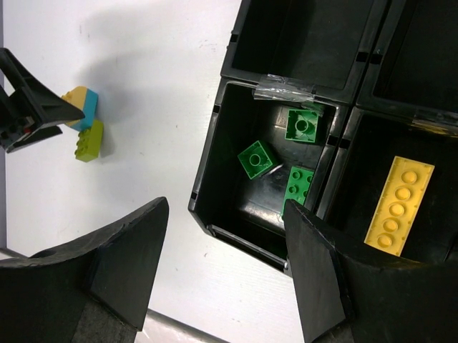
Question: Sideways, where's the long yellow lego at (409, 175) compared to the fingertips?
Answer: 16.2 centimetres to the right, approximately.

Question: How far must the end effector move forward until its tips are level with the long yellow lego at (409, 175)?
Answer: About 7.7 centimetres along the axis.

